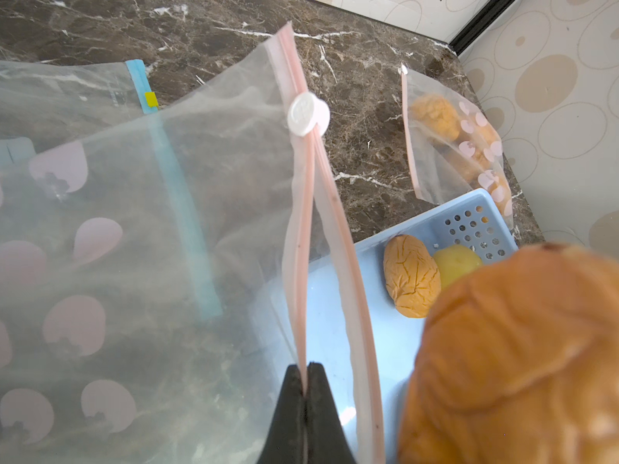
### what is distance of the point at (49, 113) to the camera
Report lengths in mm. No need to be exact. Leave out the unit.
218

### Compute the depth of the point at (555, 121) in camera coordinates. Report lengths in mm. No need to be exact. Leave out the unit.
576

### How far would I have to move to get from the point at (555, 121) to the point at (415, 126) in a straight line? Report lengths in mm. No need to be exact. Leave out the unit.
411

